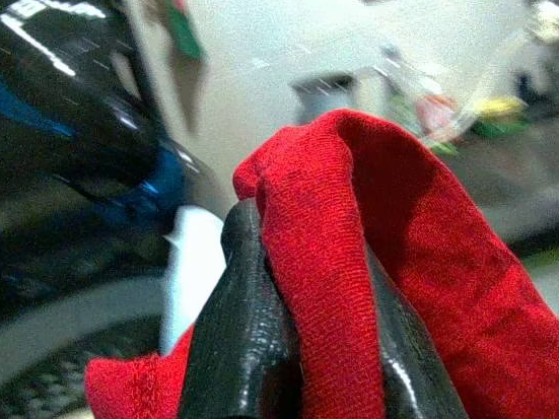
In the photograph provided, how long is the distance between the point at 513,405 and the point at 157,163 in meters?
0.562

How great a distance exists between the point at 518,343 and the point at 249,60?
2.776 feet

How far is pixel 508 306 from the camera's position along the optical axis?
0.100 m

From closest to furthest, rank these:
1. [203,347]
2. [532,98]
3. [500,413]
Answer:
1. [203,347]
2. [500,413]
3. [532,98]

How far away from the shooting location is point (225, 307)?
63mm

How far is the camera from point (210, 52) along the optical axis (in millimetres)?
842

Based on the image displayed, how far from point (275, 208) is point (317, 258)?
1.2cm

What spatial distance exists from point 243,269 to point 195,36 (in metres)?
0.864

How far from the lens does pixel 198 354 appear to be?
0.198ft

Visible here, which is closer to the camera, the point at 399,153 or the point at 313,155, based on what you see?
the point at 313,155

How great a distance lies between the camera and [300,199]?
68mm

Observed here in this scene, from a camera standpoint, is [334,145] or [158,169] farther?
[158,169]

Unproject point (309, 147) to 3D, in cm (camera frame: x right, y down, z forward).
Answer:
(0.6, -1.2, 7.6)

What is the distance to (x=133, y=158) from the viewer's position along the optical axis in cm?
57.8

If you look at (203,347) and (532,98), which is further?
(532,98)

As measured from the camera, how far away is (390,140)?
95 mm

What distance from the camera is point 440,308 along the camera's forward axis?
10.1 cm

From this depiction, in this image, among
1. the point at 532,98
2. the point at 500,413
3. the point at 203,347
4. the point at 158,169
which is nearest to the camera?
the point at 203,347

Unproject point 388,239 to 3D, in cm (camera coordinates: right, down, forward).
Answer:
(2.6, 0.7, 10.0)

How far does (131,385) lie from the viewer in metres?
0.076

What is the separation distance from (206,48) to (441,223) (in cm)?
83.6

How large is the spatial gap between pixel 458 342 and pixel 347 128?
0.189ft

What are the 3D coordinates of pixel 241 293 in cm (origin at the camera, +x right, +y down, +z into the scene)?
(-0.6, 1.3, 6.2)
